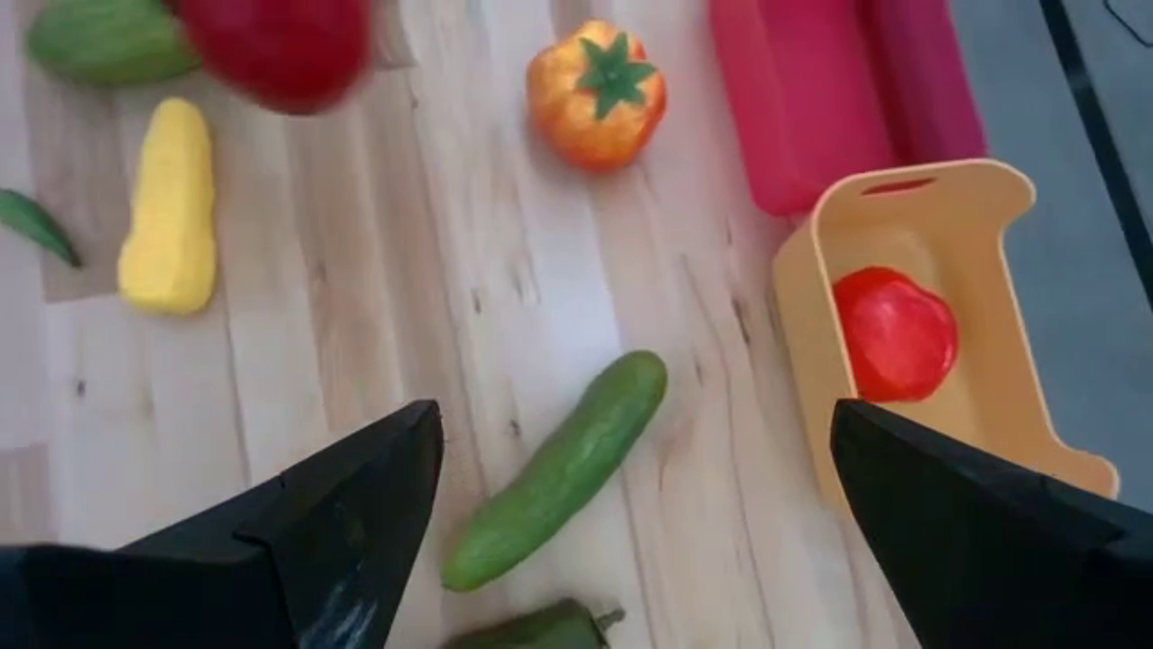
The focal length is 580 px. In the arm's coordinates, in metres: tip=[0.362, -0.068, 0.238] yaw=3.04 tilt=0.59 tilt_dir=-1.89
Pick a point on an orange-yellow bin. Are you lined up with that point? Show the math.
Orange-yellow bin: pixel (995, 347)
Going straight down, the gripper lands at: (548, 447)
Offset right in the image: about 0.277 m
Offset up in the image: about 0.061 m
Image right, in the arm's axes = (cos(yaw), sin(yaw)) = (cos(3.04), sin(3.04)) = (-0.995, 0.101)
Image up, in the arm's axes = (-sin(yaw), cos(yaw)) = (-0.101, -0.995)
Move = offset right * image right + offset up * image up = 0.277 * (-0.995, 0.101) + 0.061 * (-0.101, -0.995) = (-0.282, -0.033) m
Goal = tip + move = (0.362, -0.068) + (-0.282, -0.033) = (0.080, -0.101) m
Distance to move = sqrt((-0.282)^2 + (-0.033)^2) = 0.284 m
Lined up (within 0.02 m)? 0.284 >= 0.02, so no
